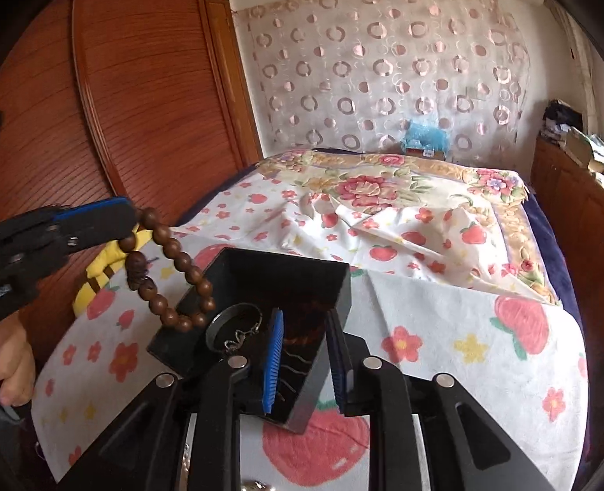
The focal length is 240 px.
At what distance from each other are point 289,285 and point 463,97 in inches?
75.54

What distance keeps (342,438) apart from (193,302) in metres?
0.166

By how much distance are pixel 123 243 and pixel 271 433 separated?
16.3 cm

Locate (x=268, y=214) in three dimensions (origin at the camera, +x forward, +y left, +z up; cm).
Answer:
(86.1, 12.1, 11.2)

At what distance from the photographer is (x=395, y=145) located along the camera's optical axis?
1.725 m

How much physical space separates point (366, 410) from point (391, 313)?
0.154 m

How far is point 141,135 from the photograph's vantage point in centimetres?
71.8

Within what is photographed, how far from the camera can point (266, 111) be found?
1.974 meters

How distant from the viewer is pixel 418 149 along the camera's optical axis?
59.72 inches

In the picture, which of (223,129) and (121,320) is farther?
(223,129)

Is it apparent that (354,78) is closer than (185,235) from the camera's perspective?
No

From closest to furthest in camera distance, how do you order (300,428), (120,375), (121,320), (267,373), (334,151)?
(267,373)
(300,428)
(120,375)
(121,320)
(334,151)

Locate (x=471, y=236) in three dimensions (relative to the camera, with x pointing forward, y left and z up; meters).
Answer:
(0.500, -0.430, 0.027)

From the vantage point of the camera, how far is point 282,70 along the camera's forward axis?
5.401 ft

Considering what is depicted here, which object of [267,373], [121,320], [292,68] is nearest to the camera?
[267,373]

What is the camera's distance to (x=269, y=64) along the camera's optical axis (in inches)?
64.44

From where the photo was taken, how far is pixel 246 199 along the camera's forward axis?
95.0 cm

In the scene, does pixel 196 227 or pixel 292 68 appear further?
pixel 292 68

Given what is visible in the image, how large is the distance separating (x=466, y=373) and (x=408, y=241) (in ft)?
1.802

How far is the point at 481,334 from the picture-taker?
0.160 m

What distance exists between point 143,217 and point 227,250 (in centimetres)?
11.9

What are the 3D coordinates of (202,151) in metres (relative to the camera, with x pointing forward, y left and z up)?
(1.035, 0.483, 0.461)

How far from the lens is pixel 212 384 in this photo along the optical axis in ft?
0.203
